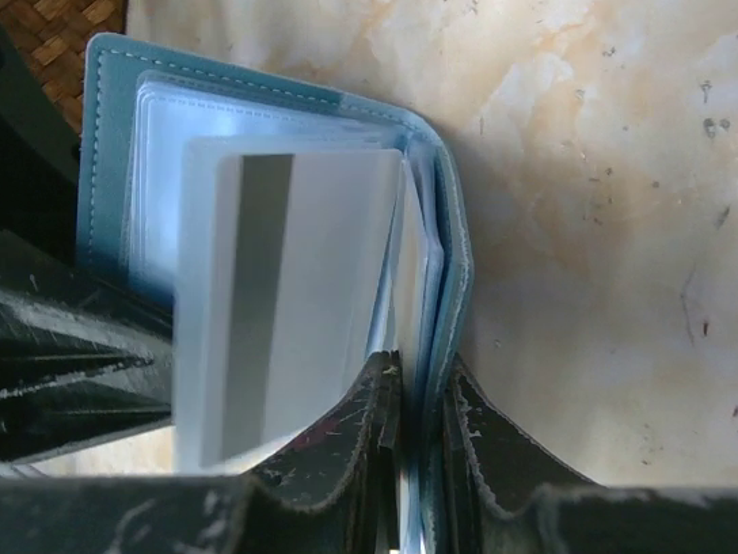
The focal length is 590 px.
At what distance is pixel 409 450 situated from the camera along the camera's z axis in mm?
124

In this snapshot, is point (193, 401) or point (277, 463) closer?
point (277, 463)

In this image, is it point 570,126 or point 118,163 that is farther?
point 118,163

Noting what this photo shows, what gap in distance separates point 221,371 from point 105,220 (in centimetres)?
4.8

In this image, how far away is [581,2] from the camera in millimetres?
122

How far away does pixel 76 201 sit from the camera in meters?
0.17

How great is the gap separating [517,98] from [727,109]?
4.8 centimetres

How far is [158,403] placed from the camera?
0.568 feet

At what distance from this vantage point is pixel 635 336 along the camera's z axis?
0.13m

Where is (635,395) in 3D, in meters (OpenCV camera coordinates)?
(0.062, 0.028, 0.130)

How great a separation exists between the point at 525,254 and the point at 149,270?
0.10 m

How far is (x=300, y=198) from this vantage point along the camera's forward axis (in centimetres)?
15.7

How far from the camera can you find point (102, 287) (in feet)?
0.51

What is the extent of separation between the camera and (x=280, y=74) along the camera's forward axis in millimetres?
199

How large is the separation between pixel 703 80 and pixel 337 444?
0.10 meters

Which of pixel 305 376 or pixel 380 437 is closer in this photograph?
pixel 380 437

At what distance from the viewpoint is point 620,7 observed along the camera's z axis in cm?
11.6

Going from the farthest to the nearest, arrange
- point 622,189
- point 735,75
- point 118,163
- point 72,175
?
1. point 72,175
2. point 118,163
3. point 622,189
4. point 735,75

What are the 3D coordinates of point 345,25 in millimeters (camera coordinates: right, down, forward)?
(-7, -74, 174)

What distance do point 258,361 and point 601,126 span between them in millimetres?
108

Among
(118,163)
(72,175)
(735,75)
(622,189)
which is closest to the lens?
(735,75)

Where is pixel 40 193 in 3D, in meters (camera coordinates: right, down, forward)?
(-0.091, -0.023, 0.174)

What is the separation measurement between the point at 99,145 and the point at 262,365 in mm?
69
